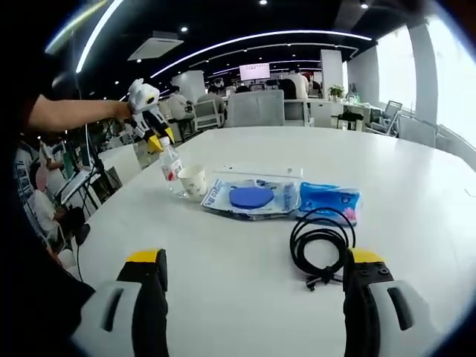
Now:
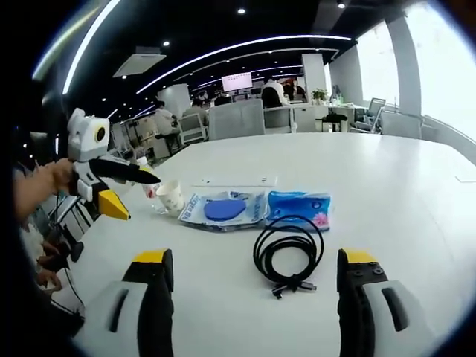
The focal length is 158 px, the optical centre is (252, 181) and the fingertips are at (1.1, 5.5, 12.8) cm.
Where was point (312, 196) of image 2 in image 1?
[342, 191]
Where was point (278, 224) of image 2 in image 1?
[311, 216]
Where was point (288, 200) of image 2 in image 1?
[320, 192]
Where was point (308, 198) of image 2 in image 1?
[339, 192]
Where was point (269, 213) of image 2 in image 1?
[300, 205]
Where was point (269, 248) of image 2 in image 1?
[301, 239]
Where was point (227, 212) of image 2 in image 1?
[256, 200]
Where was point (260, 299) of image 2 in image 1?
[292, 290]
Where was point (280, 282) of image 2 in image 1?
[314, 274]
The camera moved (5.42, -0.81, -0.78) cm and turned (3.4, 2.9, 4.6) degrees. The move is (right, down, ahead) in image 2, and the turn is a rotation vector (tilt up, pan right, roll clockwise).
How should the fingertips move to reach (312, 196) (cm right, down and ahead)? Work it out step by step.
In image 1: (342, 191)
Lens distortion: too large to triangulate
Depth ≈ 31.4 cm
Right of the camera ≈ 12.5 cm
Down from the camera ≈ 3.2 cm
From the fingertips = (right, down, depth) - fingertips = (12.5, 3.2, 31.4) - (1.1, 5.5, 12.8) = (11.4, -2.3, 18.6) cm
If I closed now, would that point be between the fingertips? no
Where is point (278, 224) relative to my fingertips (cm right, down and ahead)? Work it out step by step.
In image 1: (311, 216)
Lens distortion: too large to triangulate
Depth ≈ 30.9 cm
Right of the camera ≈ 5.3 cm
Down from the camera ≈ 8.6 cm
From the fingertips = (right, down, depth) - fingertips = (5.3, 8.6, 30.9) - (1.1, 5.5, 12.8) = (4.2, 3.1, 18.1) cm
If I closed now, would that point be between the fingertips? no
